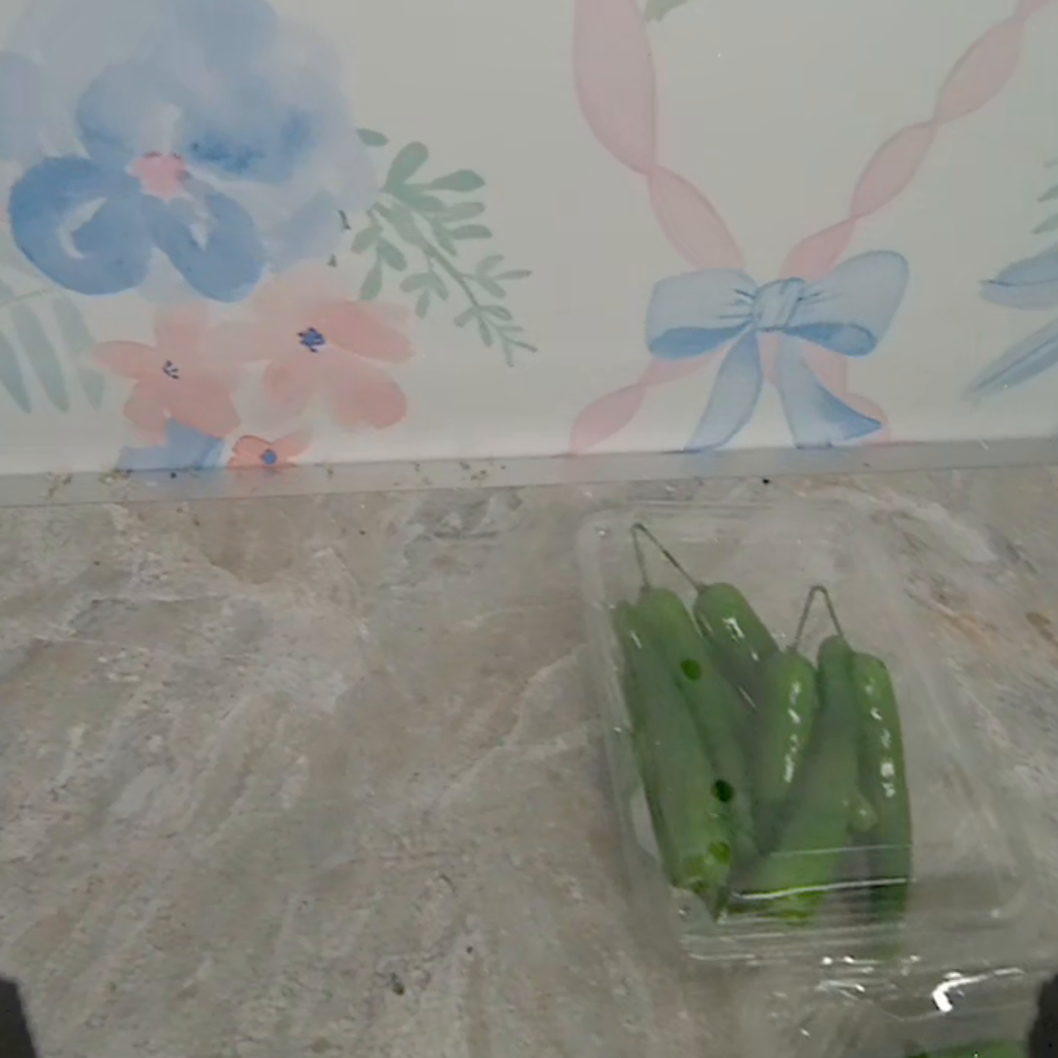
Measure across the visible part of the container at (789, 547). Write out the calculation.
Physical span ≈ 20.2 cm
Edge pixels: (748, 506), (840, 958)
Apparent span = sqrt((840 - 748)^2 + (958 - 506)^2) = 461 px
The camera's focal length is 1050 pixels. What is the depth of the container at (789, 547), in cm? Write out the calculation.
Depth = focal length * physical span / apparent span = 1050 * 20.2 / 461 = 46.0 cm
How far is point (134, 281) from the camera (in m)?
0.470
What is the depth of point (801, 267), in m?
0.538
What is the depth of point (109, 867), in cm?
36.4
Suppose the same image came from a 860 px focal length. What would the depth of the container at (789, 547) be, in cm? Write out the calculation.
Depth = focal length * physical span / apparent span = 860 * 20.2 / 461 = 37.7 cm
